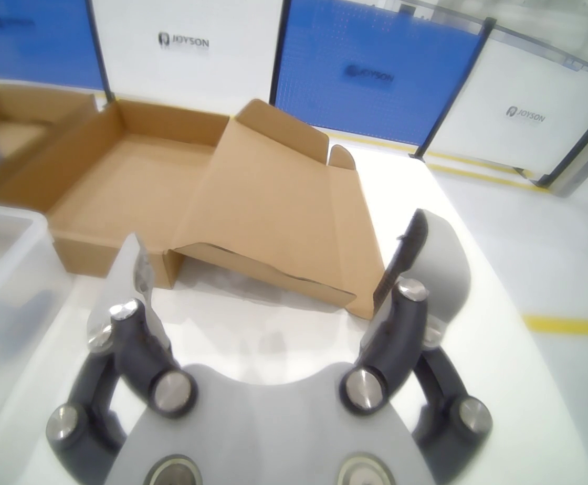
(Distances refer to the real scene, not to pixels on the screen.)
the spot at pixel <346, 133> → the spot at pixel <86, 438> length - 2666 millimeters.
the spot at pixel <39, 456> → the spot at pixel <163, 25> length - 2526 millimeters.
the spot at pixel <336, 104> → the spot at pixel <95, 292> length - 2399 millimeters.
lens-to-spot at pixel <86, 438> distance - 61 millimeters.
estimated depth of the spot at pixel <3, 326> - 166 millimeters.
